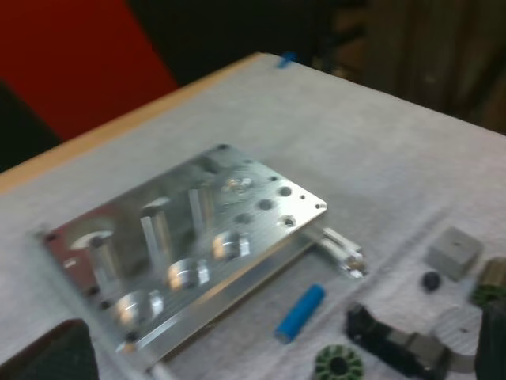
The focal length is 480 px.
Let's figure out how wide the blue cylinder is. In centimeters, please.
Looks like 1.8cm.
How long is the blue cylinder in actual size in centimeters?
Best guess, 6.6cm.
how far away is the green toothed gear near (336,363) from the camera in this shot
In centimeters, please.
Looks like 38.1cm.
